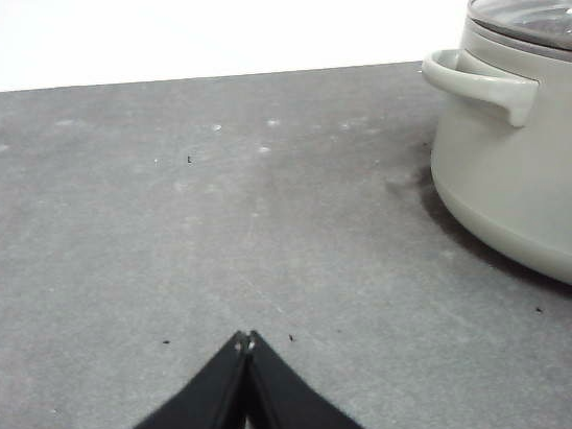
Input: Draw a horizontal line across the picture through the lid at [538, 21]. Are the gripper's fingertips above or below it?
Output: below
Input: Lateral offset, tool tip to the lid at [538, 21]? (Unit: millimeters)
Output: right by 216 mm
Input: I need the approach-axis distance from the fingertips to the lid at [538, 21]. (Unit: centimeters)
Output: 27.3 cm
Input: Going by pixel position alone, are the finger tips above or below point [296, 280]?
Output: below
